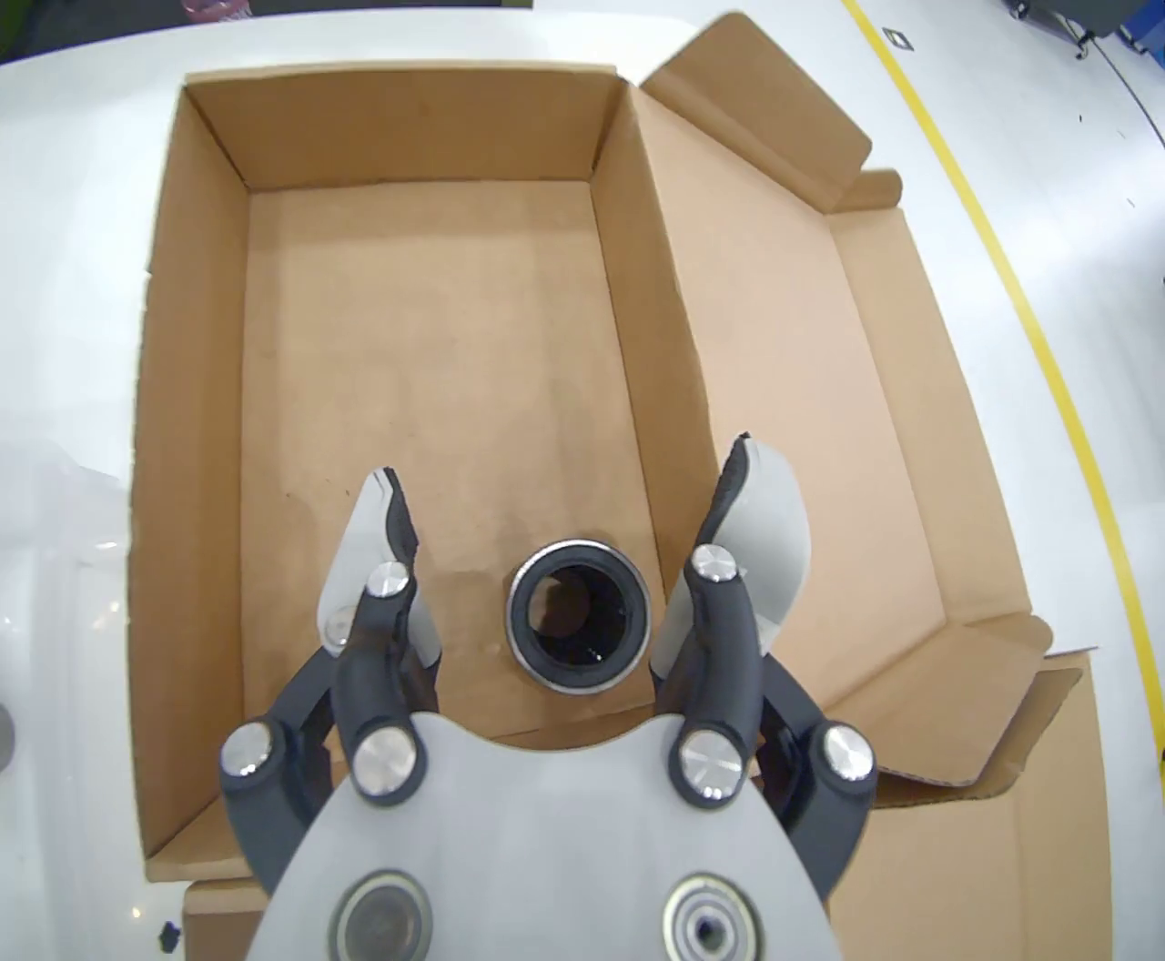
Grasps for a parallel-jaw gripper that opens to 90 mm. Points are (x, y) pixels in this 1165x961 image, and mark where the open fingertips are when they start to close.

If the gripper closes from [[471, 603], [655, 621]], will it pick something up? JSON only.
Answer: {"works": true}

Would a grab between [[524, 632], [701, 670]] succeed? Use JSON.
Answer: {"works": false, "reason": "finger_hits_object"}

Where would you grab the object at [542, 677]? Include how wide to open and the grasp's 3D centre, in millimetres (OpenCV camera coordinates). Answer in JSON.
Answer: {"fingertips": [[524, 698], [603, 525]], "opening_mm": 73, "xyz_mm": [-2, 58, 174]}

